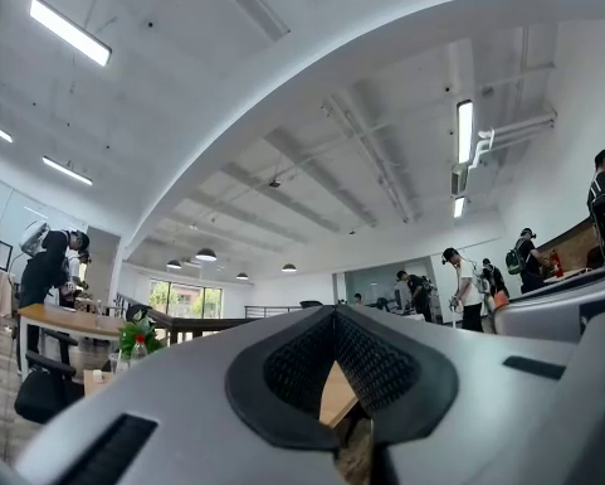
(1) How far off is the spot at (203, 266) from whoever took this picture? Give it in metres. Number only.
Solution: 6.89
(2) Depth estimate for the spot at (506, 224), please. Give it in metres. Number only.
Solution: 3.64
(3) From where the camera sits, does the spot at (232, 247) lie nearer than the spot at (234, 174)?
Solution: No.
